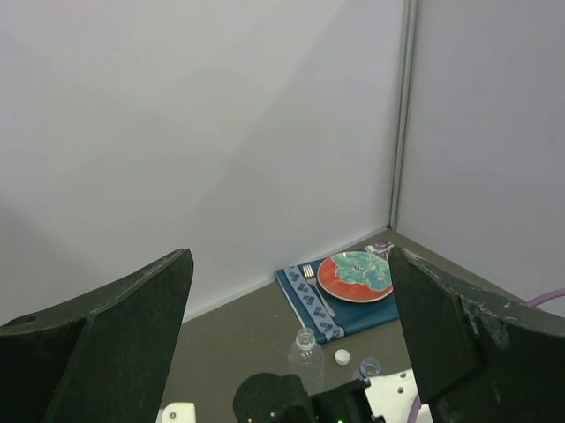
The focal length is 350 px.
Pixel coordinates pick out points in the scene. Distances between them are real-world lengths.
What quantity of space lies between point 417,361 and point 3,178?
2.424 feet

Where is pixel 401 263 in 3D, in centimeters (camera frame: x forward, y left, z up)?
(13.4, -4.4, -2.0)

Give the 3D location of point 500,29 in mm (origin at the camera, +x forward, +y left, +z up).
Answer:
(775, -487, 416)

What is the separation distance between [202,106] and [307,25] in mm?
321

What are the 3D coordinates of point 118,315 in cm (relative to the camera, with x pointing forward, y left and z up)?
(9.1, 4.5, -2.8)

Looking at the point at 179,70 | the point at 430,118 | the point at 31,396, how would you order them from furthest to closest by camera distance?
the point at 430,118 → the point at 179,70 → the point at 31,396

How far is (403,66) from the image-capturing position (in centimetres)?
101.2

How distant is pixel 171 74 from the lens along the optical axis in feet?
2.27

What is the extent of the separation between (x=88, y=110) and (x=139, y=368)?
66.9 cm

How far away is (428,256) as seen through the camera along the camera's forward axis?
3.559 feet

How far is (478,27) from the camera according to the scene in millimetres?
814

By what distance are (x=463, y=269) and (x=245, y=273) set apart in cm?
64.5

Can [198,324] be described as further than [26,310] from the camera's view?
Yes

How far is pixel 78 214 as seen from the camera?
692 mm

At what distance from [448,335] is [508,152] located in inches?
35.88

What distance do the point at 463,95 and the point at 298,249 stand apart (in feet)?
2.05

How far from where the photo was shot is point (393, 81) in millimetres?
1026

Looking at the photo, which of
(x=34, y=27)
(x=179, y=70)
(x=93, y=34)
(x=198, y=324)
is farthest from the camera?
(x=198, y=324)

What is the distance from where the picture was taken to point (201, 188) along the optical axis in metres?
0.82

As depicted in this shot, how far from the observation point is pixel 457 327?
9.3 centimetres

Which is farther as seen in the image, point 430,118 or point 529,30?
point 430,118

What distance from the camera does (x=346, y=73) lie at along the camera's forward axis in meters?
0.92
